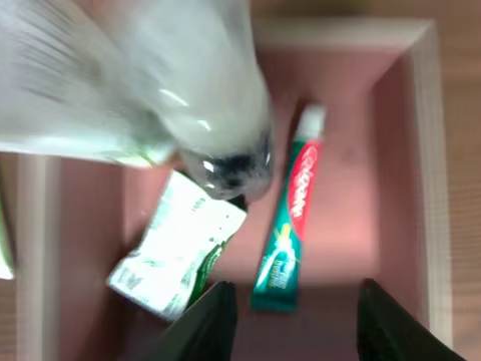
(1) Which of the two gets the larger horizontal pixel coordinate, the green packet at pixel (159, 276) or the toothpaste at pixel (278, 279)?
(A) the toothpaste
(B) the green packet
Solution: (A)
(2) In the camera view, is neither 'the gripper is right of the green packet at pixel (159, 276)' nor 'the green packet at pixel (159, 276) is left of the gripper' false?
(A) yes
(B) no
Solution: (A)
